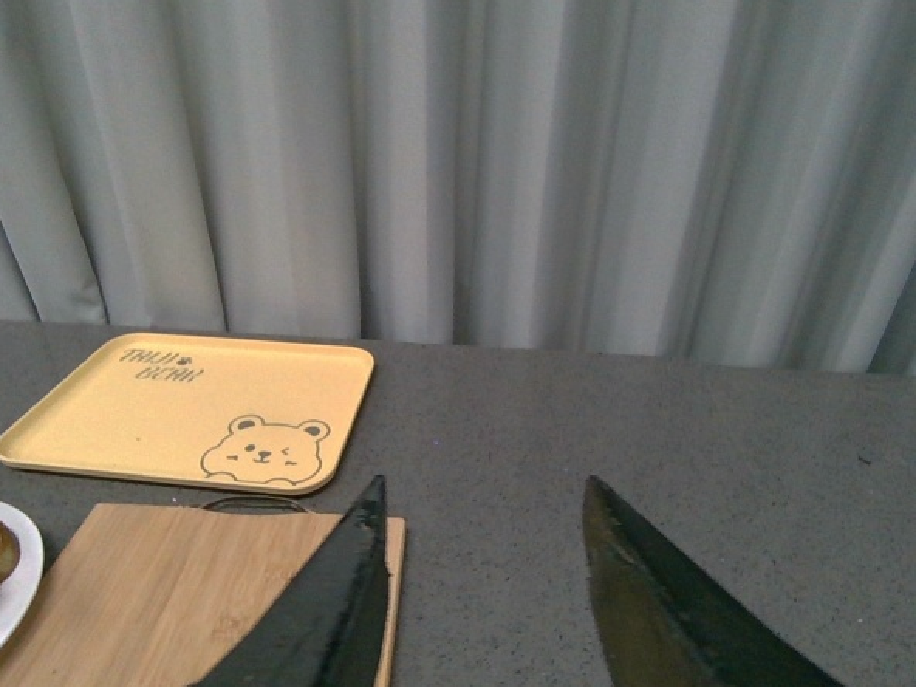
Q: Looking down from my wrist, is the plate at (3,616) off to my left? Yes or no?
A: yes
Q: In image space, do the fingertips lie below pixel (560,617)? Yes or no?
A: no
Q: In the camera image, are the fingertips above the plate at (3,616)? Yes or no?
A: yes
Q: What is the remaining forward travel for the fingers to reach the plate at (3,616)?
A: 0.17 m
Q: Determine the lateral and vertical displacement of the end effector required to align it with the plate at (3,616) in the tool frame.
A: left 0.27 m, down 0.26 m
